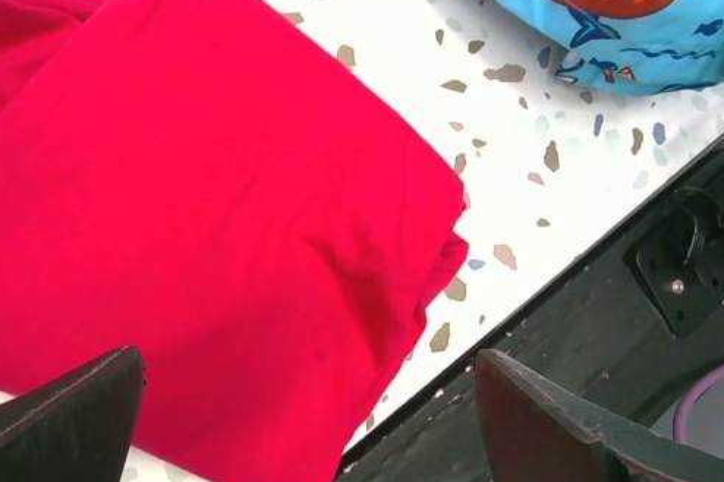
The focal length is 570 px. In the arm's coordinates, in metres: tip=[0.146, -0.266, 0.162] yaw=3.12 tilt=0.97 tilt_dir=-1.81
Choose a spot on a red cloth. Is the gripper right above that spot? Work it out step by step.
Red cloth: pixel (139, 166)
Where the gripper would land: (233, 343)
Error right in the image ≈ -0.046 m
Error up in the image ≈ 0.083 m
Image right, in the arm's axes = (cos(yaw), sin(yaw)) = (cos(3.12), sin(3.12)) = (-1.000, 0.022)
Image up, in the arm's axes = (-sin(yaw), cos(yaw)) = (-0.022, -1.000)
Move = error right · image right + error up · image up = -0.046 · (-1.000, 0.022) + 0.083 · (-0.022, -1.000) = (0.044, -0.084) m
Target = tip + move = (0.146, -0.266) + (0.044, -0.084) = (0.190, -0.350) m
Length of the move = √(0.044² + (-0.084)²) = 0.095 m
Lined up (within 0.02 m)? 0.095 ≥ 0.02, so no
